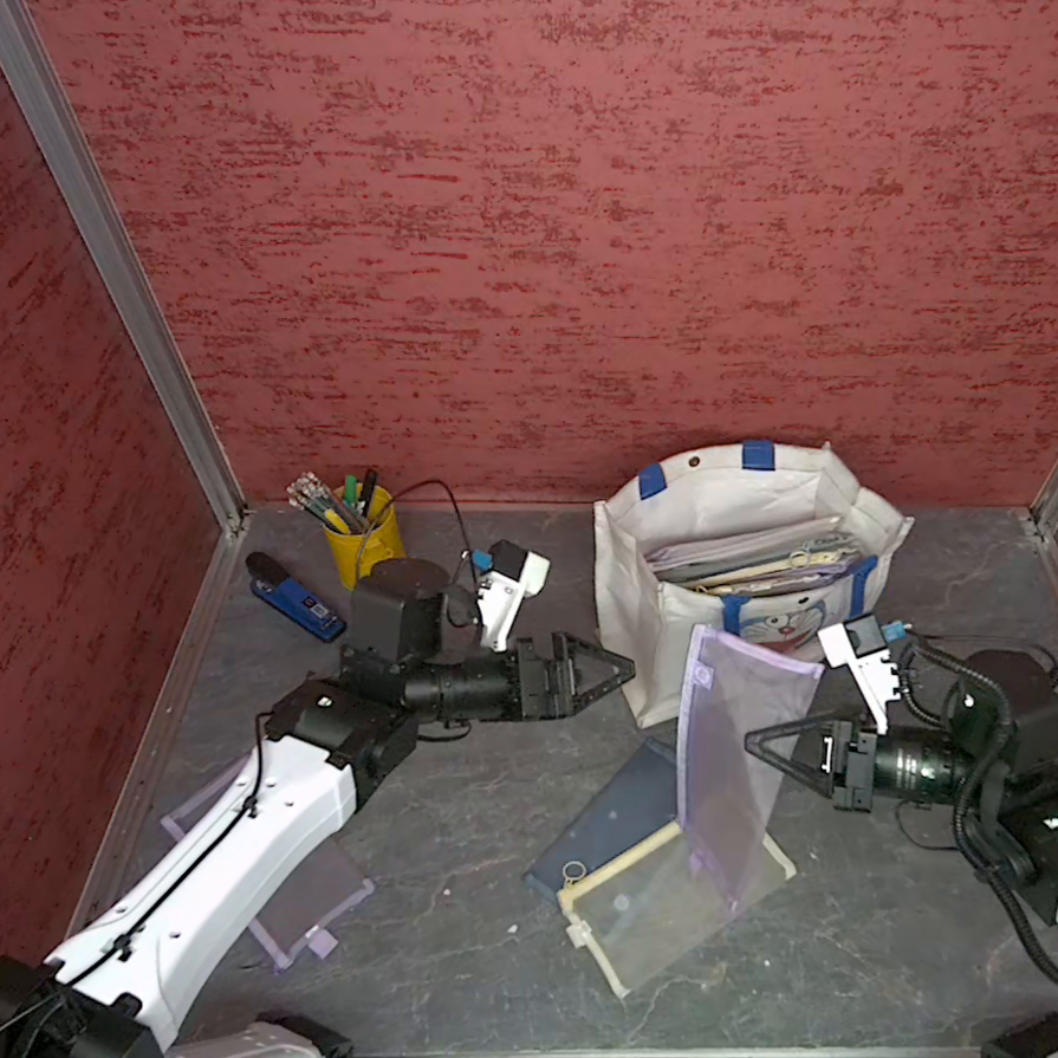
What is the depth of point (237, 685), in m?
1.049
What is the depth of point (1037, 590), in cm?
116.3
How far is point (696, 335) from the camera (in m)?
1.036
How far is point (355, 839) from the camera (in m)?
0.923
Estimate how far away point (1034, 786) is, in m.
0.606
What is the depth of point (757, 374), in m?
1.081
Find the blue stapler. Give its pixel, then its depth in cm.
(270, 581), 109.1 cm
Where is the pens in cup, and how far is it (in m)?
(344, 510), 1.050 m
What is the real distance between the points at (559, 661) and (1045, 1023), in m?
0.492
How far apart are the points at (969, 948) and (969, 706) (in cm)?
40.6
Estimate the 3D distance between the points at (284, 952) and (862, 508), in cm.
75.2
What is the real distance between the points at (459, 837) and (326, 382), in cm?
59.6
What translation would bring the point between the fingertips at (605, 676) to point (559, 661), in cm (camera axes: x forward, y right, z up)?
-9.2, -3.5, 2.1
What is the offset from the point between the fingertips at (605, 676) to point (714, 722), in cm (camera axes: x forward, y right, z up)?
0.1, 9.4, -4.0
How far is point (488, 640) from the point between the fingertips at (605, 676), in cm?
11.1
